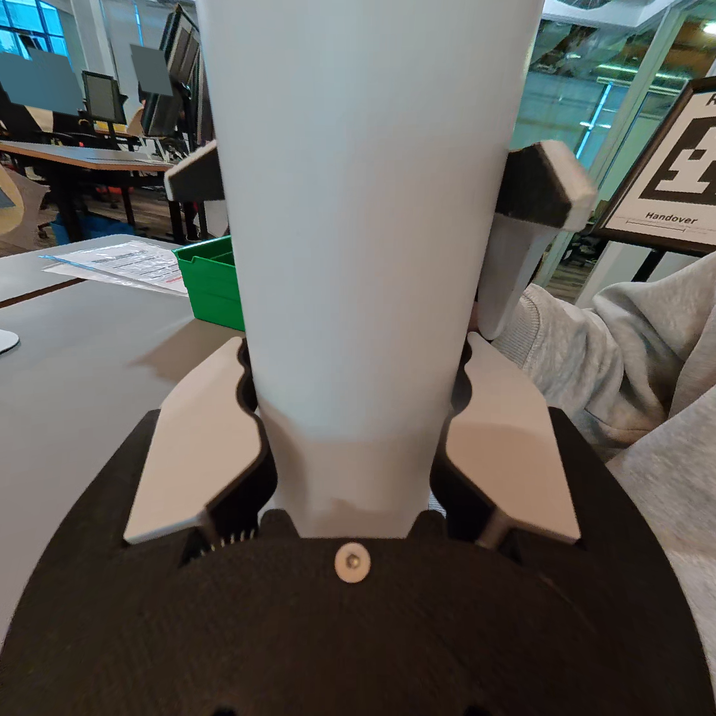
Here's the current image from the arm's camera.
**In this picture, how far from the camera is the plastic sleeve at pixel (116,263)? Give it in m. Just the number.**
0.586

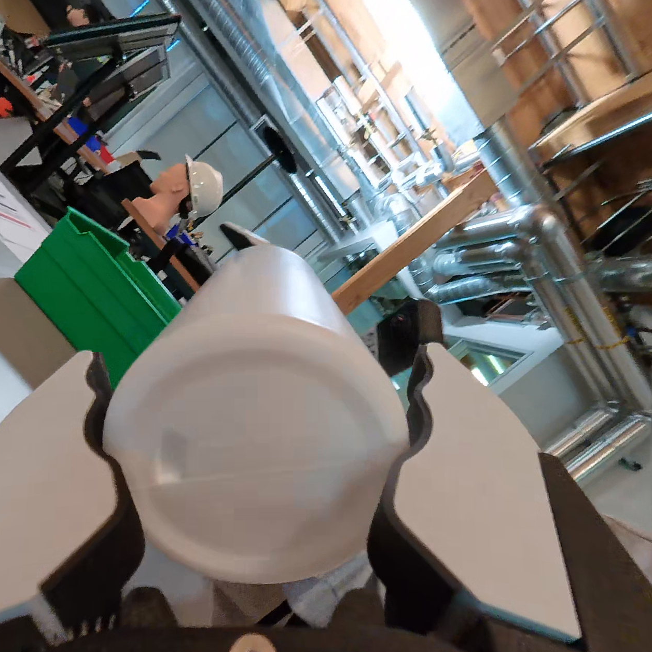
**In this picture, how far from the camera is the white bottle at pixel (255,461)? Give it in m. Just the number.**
0.087

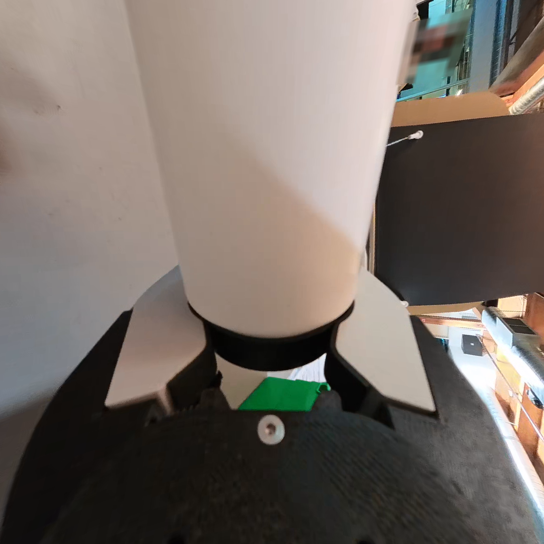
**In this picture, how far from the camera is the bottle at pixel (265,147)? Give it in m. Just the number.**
0.049

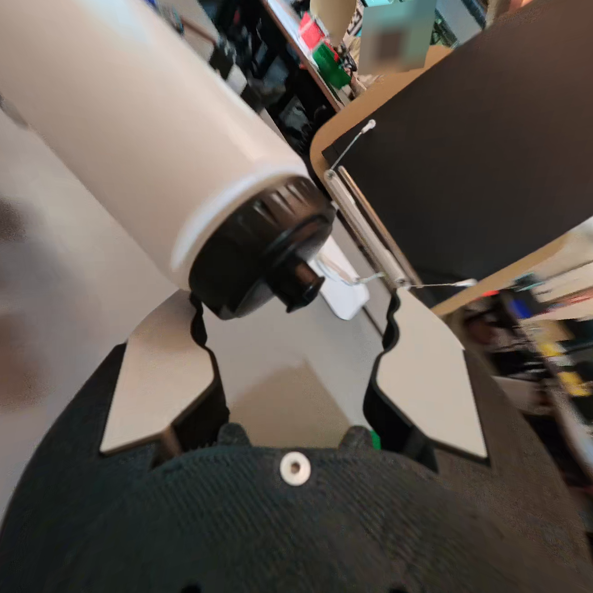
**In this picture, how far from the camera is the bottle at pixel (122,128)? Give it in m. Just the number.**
0.072

